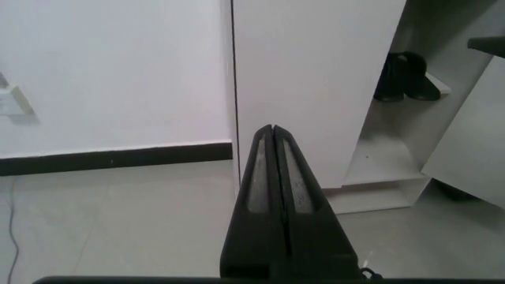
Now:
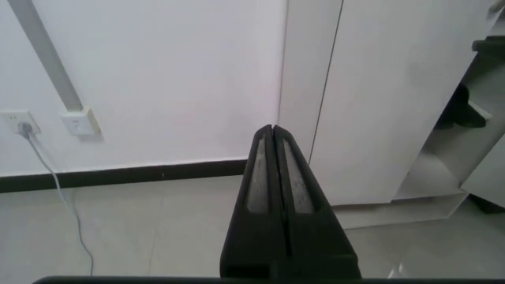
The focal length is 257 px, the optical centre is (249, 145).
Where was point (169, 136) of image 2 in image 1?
[109, 119]
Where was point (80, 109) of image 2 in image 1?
[5, 86]
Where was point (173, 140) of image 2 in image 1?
[115, 124]
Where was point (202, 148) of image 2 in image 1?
[148, 133]
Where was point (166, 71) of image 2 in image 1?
[95, 46]
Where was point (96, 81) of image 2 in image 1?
[18, 57]
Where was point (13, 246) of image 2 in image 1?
out of view
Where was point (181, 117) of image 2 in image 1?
[120, 98]
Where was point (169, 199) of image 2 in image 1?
[114, 186]
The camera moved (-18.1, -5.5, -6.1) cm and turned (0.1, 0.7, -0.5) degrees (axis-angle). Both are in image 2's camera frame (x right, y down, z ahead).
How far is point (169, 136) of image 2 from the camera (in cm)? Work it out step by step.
Same point in image 1: (109, 119)
Lens distortion: small
With the camera's turn undone = (109, 119) rotated by (-0.1, -0.7, 0.5) degrees = (105, 118)
Parallax in x = 105 − 169 = -64 px
Pixels from centre = 105 − 249 = -144 px
Depth = (focal length × move right − pixels from centre × move ahead) / parallax = (257 × (-18.1) − (-144) × (-6.1)) / (-64) = (-4651.7 − 878.4) / (-64) = -5530.1 / (-64) = 86.4 cm
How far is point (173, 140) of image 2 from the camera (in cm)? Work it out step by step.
Same point in image 1: (115, 124)
Lens distortion: small
With the camera's turn undone = (115, 124) rotated by (-0.1, -0.7, 0.5) degrees = (111, 123)
Parallax in x = 111 − 173 = -62 px
Pixels from centre = 111 − 249 = -138 px
Depth = (focal length × move right − pixels from centre × move ahead) / parallax = (257 × (-18.1) − (-138) × (-6.1)) / (-62) = (-4651.7 − 841.8) / (-62) = -5493.5 / (-62) = 88.6 cm
